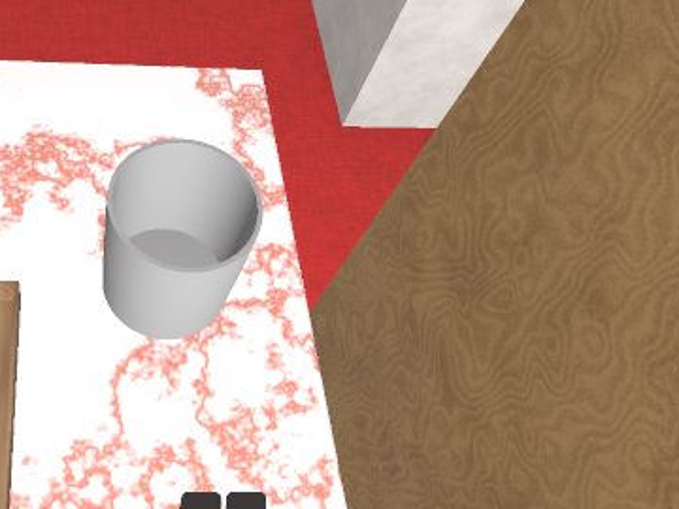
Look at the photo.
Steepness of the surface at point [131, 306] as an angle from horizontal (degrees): 88
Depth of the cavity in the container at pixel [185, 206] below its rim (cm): 7
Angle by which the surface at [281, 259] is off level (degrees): 0
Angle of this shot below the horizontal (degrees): 56
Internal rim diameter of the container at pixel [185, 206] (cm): 6
